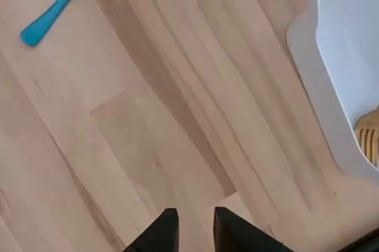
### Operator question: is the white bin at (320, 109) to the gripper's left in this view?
no

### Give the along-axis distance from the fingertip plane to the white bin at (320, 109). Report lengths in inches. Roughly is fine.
8

